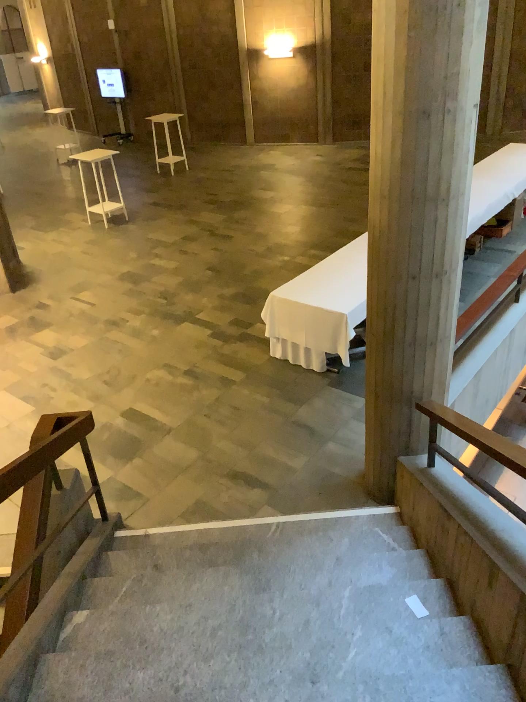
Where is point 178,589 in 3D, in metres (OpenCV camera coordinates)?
(-0.45, 1.31, 3.10)

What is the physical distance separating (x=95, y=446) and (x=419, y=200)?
337 cm

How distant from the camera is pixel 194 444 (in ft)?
16.3

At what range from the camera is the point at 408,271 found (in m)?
3.24

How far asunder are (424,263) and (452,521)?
1342 mm

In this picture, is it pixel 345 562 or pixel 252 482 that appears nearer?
pixel 345 562

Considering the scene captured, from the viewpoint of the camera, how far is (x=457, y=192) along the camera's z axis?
3023 mm

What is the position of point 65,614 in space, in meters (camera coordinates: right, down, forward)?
(-1.00, 1.38, 2.97)

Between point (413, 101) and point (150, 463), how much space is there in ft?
11.0

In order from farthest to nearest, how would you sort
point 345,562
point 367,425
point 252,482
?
point 252,482 > point 367,425 > point 345,562

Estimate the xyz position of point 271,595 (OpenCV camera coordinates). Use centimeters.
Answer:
(5, 127, 295)

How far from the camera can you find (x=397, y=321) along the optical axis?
11.1 ft

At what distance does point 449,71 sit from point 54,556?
337 centimetres

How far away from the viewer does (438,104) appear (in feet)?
9.09

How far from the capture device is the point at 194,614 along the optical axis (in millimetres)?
2844

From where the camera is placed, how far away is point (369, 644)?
2.49m

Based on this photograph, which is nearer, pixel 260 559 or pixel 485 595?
pixel 485 595

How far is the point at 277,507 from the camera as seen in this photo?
4.17 metres

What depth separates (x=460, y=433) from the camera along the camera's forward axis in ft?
9.10

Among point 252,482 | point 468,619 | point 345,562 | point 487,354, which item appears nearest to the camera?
point 468,619

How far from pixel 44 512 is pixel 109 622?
67cm

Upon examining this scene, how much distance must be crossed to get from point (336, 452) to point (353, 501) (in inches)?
25.5

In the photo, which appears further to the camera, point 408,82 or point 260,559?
point 260,559
